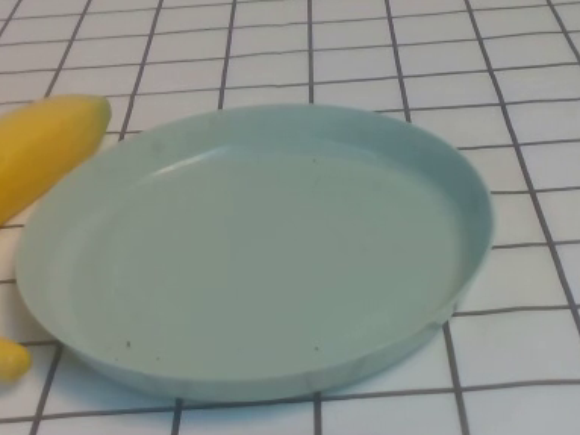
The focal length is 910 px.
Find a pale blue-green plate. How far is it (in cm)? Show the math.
Pixel: (255, 252)
Edges: (19, 280), (491, 228)
Apparent size = √((491 - 19)² + (280 - 228)²) = 475 px
Actual size ≈ 18.2 cm
Distance = focal length · actual size / apparent size = 910 · 18.2 / 475 = 34.9 cm
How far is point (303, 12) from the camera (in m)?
0.558
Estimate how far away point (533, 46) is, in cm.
51.6
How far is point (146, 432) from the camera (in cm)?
30.2
